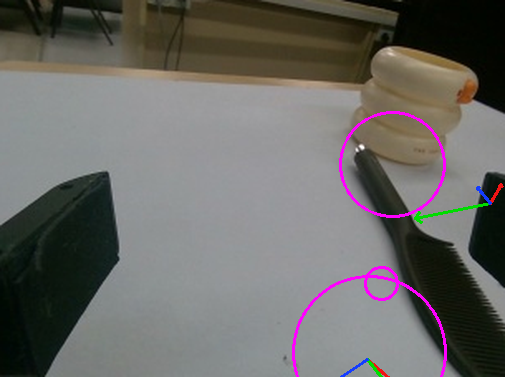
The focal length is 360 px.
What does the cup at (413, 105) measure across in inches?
about 3.9 in
